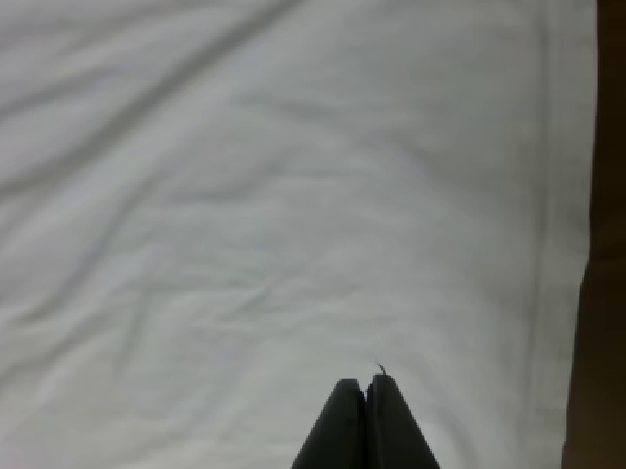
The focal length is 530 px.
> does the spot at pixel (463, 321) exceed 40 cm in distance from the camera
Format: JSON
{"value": false}
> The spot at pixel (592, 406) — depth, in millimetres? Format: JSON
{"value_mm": 268}
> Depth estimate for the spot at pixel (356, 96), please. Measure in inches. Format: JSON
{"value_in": 9.5}
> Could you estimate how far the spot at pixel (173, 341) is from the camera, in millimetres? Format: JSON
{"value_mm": 316}
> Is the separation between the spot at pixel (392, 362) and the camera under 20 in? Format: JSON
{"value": true}
